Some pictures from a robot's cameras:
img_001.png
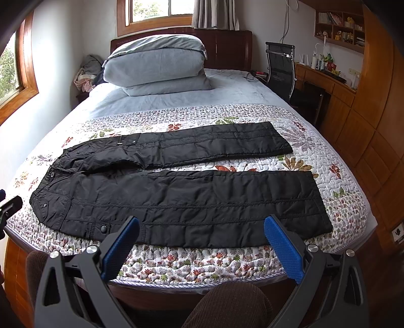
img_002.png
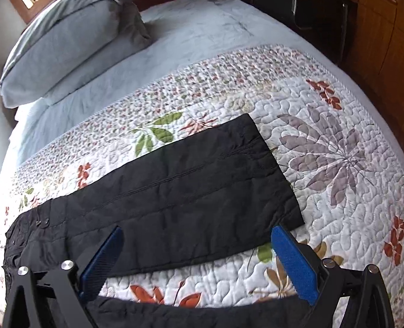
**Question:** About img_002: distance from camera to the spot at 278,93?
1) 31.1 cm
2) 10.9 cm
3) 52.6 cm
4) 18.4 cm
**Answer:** 1

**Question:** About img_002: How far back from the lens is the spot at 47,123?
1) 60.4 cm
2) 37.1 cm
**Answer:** 1

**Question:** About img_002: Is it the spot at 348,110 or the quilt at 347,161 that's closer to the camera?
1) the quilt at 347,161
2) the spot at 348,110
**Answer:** 1

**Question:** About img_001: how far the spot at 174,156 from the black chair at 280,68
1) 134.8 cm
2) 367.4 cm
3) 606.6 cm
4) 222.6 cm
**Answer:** 1

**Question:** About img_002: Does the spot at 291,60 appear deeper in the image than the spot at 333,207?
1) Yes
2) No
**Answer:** 1

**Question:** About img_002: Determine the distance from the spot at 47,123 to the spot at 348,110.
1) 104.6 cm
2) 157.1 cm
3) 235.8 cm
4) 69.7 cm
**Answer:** 1

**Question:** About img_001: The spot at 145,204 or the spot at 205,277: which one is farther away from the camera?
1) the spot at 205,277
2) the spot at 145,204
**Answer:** 2

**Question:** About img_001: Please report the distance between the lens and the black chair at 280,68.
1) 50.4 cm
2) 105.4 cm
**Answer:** 2

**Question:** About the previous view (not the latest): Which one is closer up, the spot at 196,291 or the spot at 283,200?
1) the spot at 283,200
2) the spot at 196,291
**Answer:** 2

